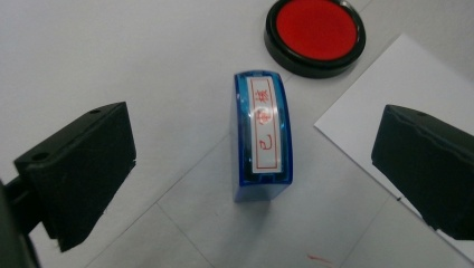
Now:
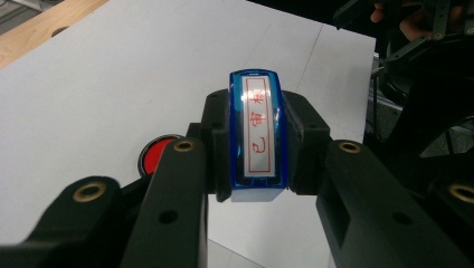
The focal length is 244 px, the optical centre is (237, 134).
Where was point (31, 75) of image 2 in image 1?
out of view
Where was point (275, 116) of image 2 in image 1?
moved
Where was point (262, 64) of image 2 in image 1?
out of view
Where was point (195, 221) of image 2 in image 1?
on the gripper
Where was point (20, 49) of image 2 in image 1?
out of view
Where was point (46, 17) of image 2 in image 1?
out of view
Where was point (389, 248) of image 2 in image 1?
on the gripper
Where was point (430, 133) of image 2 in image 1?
out of view
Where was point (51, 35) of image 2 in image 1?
out of view
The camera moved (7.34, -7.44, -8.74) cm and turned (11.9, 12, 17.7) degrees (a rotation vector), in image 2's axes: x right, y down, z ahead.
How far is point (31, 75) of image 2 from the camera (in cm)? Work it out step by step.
Same point in image 1: out of view, so can't triangulate
Depth ≈ 33.7 cm
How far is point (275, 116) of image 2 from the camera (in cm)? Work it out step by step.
Same point in image 1: it moved, so can't triangulate
Depth ≈ 10.2 cm
